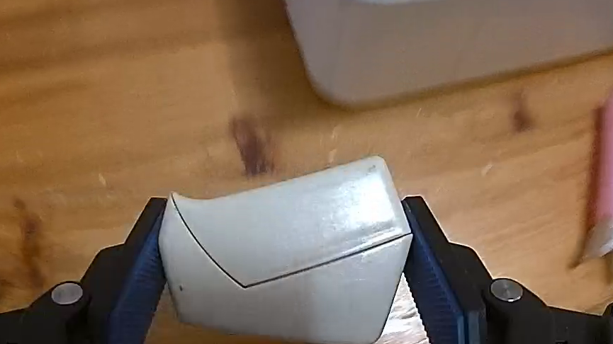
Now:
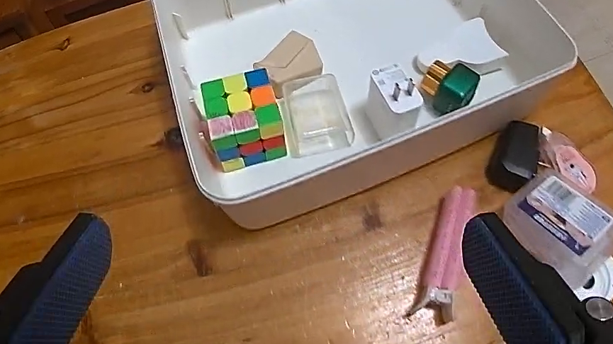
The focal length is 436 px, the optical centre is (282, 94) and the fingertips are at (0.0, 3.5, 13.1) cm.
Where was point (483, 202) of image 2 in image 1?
out of view
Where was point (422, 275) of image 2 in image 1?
[590, 208]
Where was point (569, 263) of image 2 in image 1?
out of view
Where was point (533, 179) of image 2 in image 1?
out of view
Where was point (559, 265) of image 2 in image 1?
out of view
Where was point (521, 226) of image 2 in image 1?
out of view
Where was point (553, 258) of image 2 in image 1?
out of view
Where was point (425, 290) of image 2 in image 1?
[599, 226]
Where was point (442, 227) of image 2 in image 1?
[610, 140]
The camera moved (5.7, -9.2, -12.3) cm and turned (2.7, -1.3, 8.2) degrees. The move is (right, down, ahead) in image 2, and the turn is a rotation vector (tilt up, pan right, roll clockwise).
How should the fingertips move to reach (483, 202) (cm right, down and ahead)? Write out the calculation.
In image 1: out of view, so can't triangulate
Depth by eye: about 31.6 cm
Right of the camera: about 16.2 cm
Down from the camera: about 8.7 cm
From the fingertips = (right, down, depth) - fingertips = (16.2, 8.7, 31.6) - (0.0, 3.5, 13.1) = (16.2, 5.2, 18.5) cm
If I closed now, would that point be between the fingertips? no
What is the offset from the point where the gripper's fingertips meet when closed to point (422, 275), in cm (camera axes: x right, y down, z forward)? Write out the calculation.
In image 1: (590, 208)
Lens distortion: too large to triangulate
Depth by eye: about 28.9 cm
Right of the camera: about 10.3 cm
Down from the camera: about 13.3 cm
From the fingertips = (right, down, depth) - fingertips = (10.3, 13.3, 28.9) - (0.0, 3.5, 13.1) = (10.3, 9.8, 15.8) cm
If I closed now, would that point be between the fingertips? no
